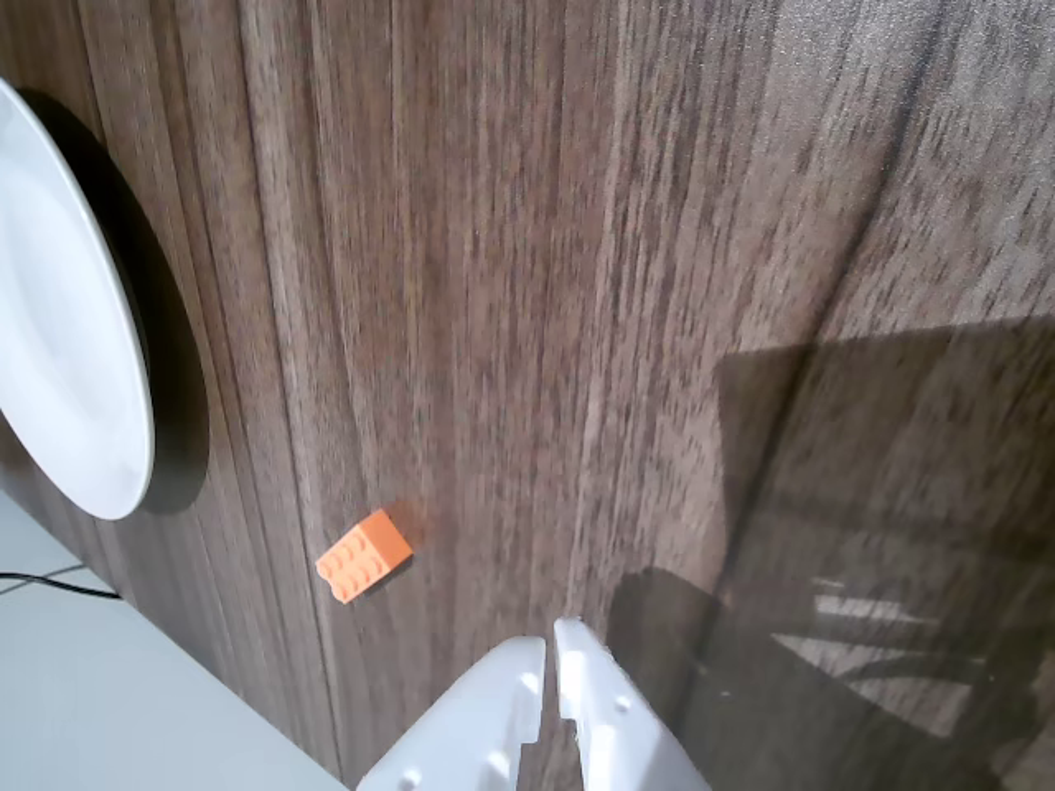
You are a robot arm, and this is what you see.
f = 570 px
Prompt: Which object, the block or the plate, has more distance to the camera?
Response: The plate

